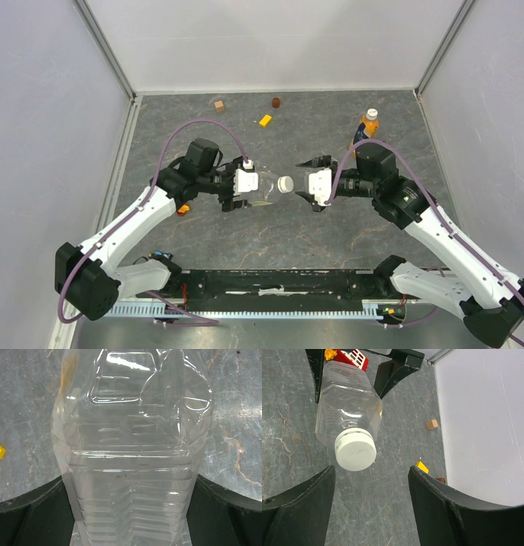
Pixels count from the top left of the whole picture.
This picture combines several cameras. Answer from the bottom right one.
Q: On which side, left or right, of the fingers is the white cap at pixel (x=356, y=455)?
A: Left
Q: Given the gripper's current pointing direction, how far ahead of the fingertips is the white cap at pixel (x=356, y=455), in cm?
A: 2.0 centimeters
